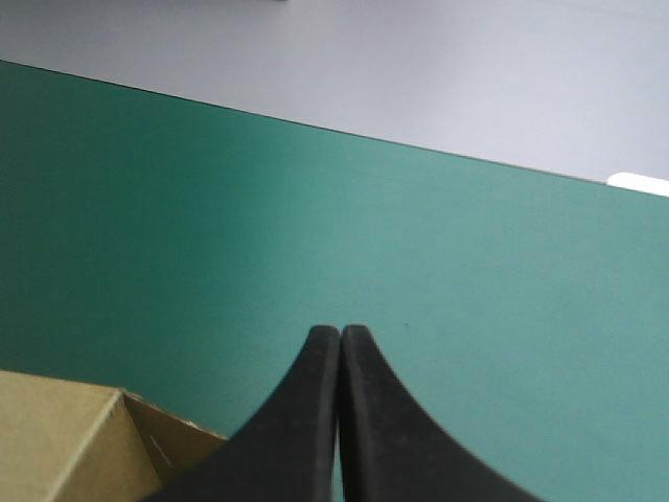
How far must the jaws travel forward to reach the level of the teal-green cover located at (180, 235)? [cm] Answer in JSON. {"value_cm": 36.7}
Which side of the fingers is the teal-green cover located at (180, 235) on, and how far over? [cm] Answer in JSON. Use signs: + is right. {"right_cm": -15.2}
